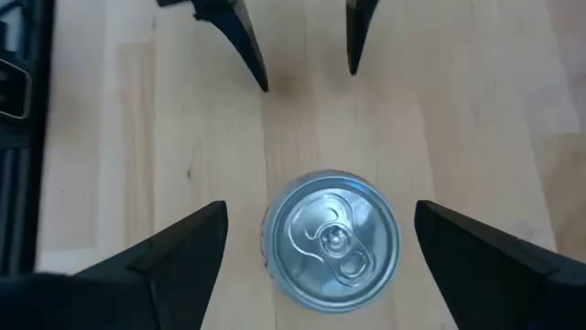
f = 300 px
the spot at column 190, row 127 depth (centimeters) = 25.5
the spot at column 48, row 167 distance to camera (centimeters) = 24.8
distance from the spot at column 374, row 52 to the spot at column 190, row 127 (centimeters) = 17.7
